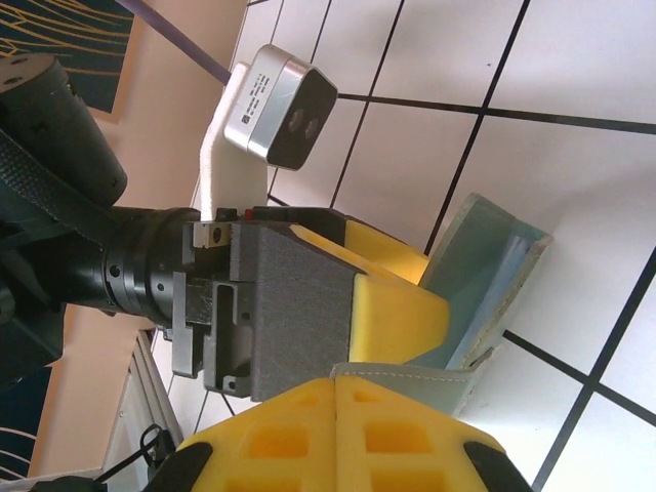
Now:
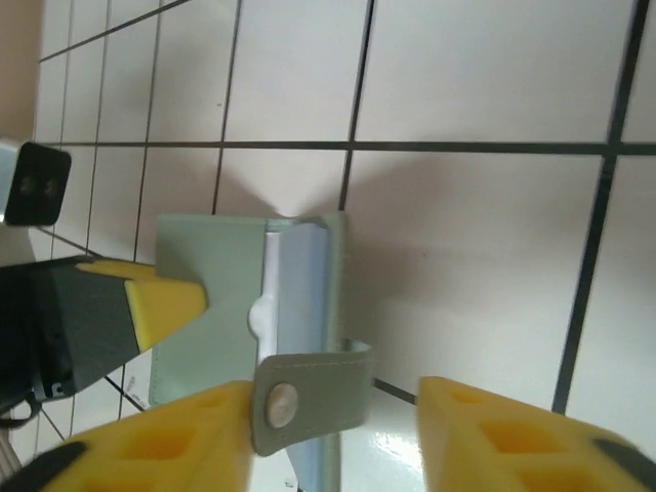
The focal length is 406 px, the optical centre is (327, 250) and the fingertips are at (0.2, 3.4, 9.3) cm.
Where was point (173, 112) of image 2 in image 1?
[417, 64]
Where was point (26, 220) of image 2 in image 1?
[281, 161]
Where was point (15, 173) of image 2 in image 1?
[291, 104]
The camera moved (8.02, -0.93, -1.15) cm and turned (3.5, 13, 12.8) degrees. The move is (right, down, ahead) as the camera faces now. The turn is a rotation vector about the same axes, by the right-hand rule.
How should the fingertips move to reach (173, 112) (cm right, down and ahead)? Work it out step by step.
In image 1: (417, 64)
Lens distortion: small
With the camera's turn undone = (417, 64) rotated by (-3.5, -13, -12.8) degrees = (284, 91)
Shift in x = 284 - 173 = 111 px
Pixels from centre = 284 - 327 = -43 px
Depth = (focal length * move right - pixels from centre * move ahead) / shift = (406 * 8.02 - (-43) * (-1.15)) / 111 = (3256.12 - 49.45) / 111 = 3206.67 / 111 = 28.9 cm
Right of the camera = (x - centre x) * depth / focal length = (173 - 327) * 28.9 / 406 = -11.0 cm
Down from the camera = (y - centre y) * depth / focal length = (112 - 250) * 28.9 / 406 = -9.8 cm
Offset = (right, down, depth) - fingertips = (-11.0, -9.8, 28.9) - (0.2, 3.4, 9.3) = (-11.2, -13.2, 19.6) cm
Between the fingers? no
